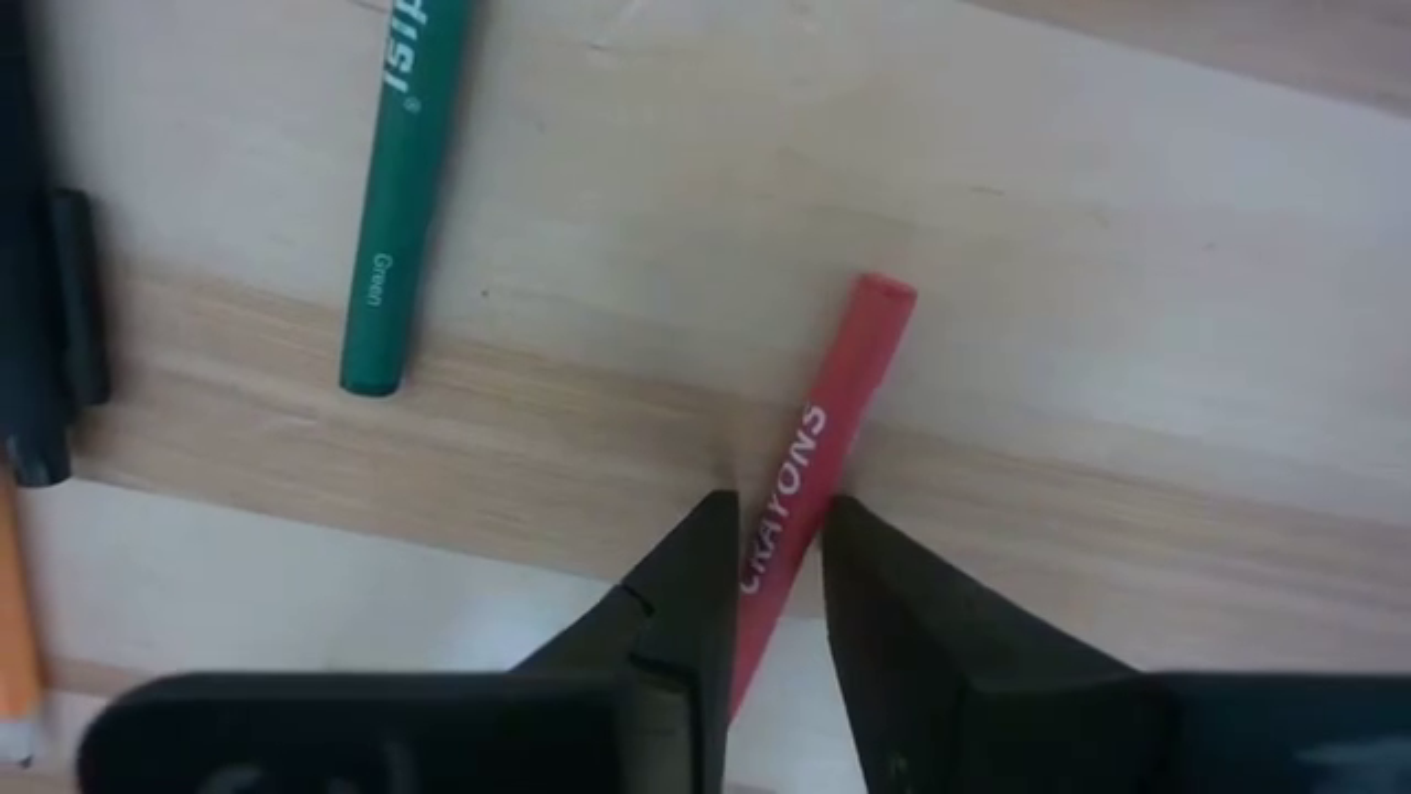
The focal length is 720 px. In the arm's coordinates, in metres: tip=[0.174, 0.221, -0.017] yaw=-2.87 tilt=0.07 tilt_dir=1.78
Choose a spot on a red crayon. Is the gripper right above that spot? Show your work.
Red crayon: at (805, 477)
Where the gripper would land: (776, 525)
Gap right in the picture ≈ 0.004 m
Gap up in the picture ≈ 0.009 m
Picture right, in the arm's axes = (cos(yaw), sin(yaw)) = (cos(-2.87), sin(-2.87)) = (-0.963, -0.268)
Picture up, in the arm's axes = (-sin(yaw), cos(yaw)) = (0.268, -0.963)
Move = gap right × picture right + gap up × picture up = 0.004 × (-0.963, -0.268) + 0.009 × (0.268, -0.963) = (-0.001, -0.010) m
New position = tip + move = (0.174, 0.221) + (-0.001, -0.010) = (0.173, 0.211) m
Length of the move = √((-0.001)² + (-0.010)²) = 0.010 m
Lined up (within 0.02 m)? 0.010 < 0.02, so yes
